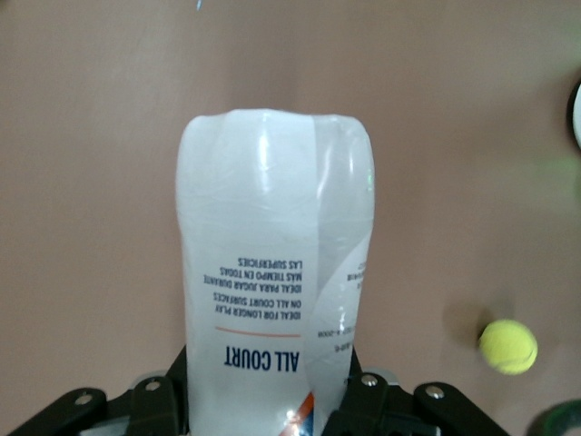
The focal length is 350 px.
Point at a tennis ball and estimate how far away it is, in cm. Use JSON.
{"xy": [507, 344], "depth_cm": 46.2}
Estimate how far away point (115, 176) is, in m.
0.36
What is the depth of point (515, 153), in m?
0.49
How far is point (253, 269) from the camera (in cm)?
11.6
